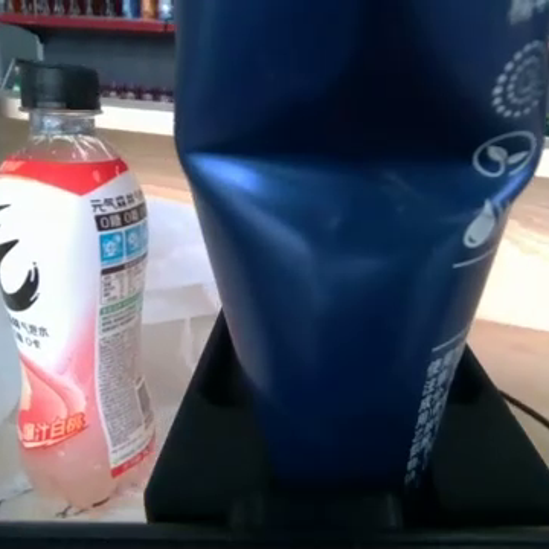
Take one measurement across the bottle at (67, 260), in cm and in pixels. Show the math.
Real size ~ 20.2 cm
Endpoints: (61, 85), (76, 507)
Apparent size = sqrt((76 - 61)**2 + (507 - 85)**2) = 422 px
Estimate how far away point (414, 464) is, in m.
0.068
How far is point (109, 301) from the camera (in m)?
0.220
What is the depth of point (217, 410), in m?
0.079
